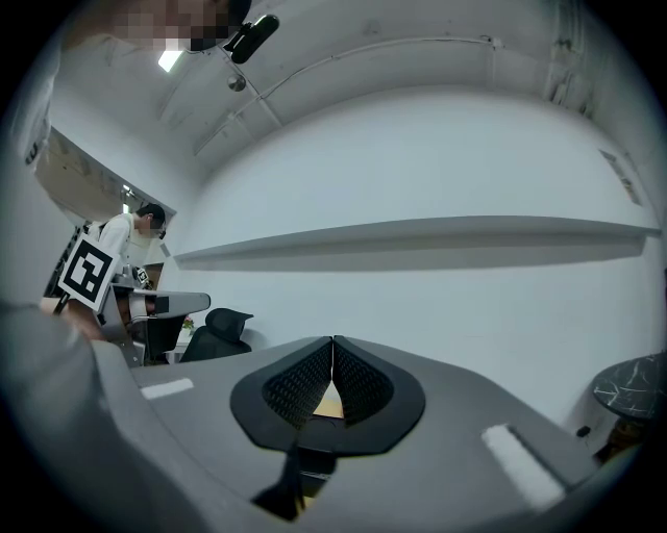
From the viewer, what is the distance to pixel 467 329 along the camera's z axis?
48.2 cm

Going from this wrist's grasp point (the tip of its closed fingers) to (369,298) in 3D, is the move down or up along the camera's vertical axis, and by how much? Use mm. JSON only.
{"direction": "down", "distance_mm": 111}

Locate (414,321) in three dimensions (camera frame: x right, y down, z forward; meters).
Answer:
(0.328, 0.244, 0.579)

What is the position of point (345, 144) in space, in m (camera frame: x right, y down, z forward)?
(0.075, -0.762, 0.878)

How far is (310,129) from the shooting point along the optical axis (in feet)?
3.84

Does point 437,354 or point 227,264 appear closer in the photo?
point 437,354

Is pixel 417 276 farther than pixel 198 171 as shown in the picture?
No

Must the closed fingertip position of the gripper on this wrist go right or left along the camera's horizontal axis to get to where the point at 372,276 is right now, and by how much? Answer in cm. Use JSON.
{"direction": "right", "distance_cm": 18.5}

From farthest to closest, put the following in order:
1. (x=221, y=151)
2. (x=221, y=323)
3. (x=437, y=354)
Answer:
(x=221, y=151) → (x=221, y=323) → (x=437, y=354)

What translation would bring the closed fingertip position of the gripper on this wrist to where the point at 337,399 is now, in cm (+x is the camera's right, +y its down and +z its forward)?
(2.1, 56.0, 46.0)

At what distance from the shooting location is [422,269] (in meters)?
0.63

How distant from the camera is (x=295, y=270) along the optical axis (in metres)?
0.90

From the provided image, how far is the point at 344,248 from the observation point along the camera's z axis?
0.81 metres

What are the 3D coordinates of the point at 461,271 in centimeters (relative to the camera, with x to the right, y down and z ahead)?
(54.0, 4.1, 56.0)

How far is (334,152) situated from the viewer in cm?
88.6

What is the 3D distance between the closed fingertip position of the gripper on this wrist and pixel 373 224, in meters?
0.58

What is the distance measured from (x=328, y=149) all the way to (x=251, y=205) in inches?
26.70

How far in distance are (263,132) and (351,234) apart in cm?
201.1

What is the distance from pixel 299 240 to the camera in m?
0.85

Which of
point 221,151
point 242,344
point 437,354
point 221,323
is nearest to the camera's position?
point 437,354

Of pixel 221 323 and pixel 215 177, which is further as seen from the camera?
pixel 215 177

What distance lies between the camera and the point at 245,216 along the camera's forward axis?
1.03 m

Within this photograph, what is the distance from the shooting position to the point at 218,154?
1.88 m

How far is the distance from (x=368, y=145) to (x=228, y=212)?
3.991 ft

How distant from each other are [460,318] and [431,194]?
0.51 meters

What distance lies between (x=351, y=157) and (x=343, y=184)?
8.77 inches

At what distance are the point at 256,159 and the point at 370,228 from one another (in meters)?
1.53
